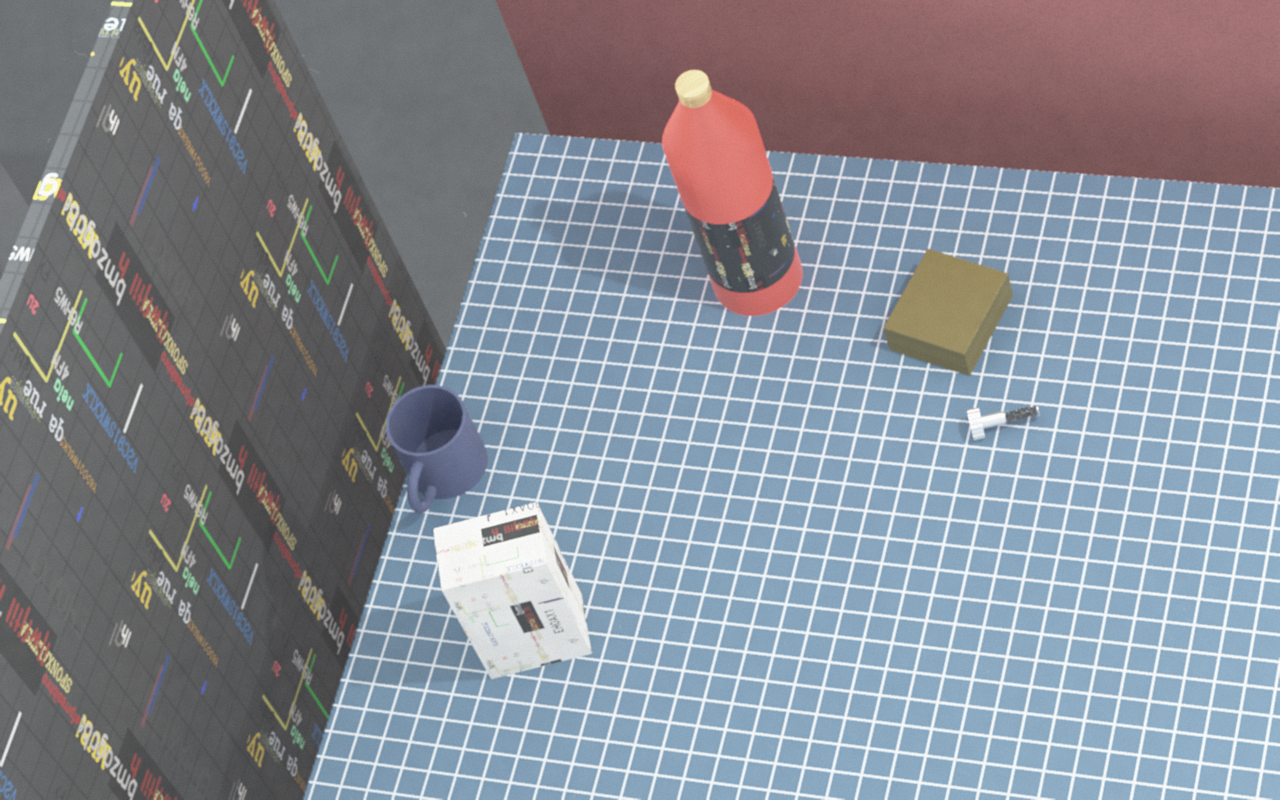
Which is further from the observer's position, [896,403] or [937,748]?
[896,403]

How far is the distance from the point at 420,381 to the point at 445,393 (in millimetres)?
631

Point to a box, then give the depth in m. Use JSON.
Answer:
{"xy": [948, 311], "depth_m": 3.094}

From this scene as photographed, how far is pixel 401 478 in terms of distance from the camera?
3730 millimetres

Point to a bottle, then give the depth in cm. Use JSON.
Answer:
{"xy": [731, 199], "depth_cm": 303.1}

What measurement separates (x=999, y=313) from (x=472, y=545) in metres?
0.565

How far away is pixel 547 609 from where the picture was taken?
295.2 cm

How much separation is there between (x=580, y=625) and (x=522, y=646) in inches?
2.19

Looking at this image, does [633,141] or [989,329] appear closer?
[989,329]

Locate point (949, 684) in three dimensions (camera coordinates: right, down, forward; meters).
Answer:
(0.274, 0.251, 2.932)

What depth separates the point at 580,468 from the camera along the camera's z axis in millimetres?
3139

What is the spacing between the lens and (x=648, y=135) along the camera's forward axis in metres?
3.457

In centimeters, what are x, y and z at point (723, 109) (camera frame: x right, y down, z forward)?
(7.5, -26.1, 297.9)

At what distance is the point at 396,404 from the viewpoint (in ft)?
10.257

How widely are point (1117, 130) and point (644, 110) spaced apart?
0.495 metres

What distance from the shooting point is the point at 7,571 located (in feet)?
9.475

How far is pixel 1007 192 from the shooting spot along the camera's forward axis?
3200 millimetres

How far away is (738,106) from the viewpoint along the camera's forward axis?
3.007 meters

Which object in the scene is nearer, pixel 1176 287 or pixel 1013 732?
pixel 1013 732
